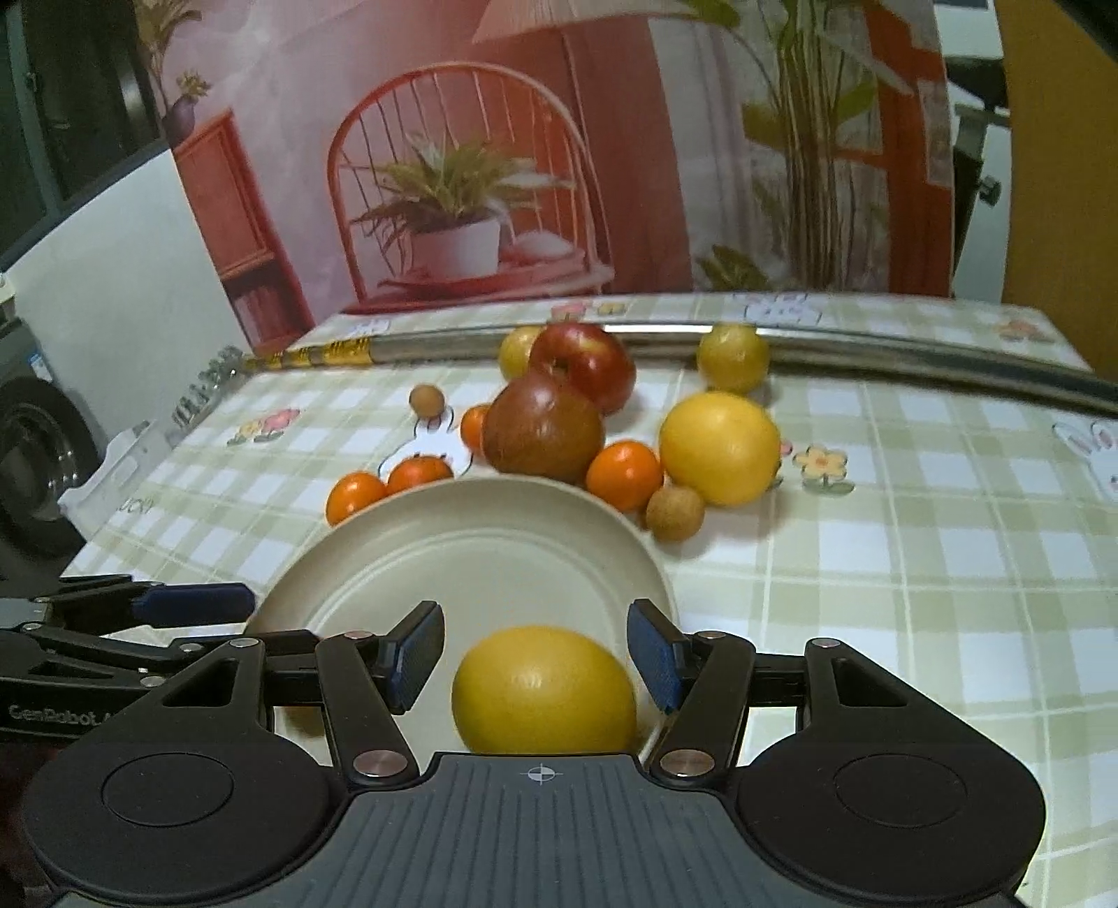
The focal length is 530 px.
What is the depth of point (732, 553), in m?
0.242
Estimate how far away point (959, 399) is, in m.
0.279
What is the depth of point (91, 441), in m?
1.139
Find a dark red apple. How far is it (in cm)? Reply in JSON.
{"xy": [541, 427], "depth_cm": 26.9}
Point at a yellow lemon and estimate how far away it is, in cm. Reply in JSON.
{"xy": [731, 357], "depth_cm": 31.3}
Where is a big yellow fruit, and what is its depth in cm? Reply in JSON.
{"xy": [720, 443], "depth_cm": 23.7}
